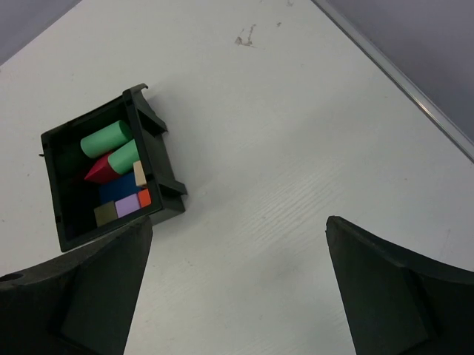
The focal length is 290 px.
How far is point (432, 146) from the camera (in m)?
0.289
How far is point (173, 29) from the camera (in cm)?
40.4
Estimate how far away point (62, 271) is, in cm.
8.1
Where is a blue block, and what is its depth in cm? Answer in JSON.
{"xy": [124, 186], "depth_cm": 37.1}
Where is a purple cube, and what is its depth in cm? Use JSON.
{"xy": [127, 205], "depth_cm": 33.4}
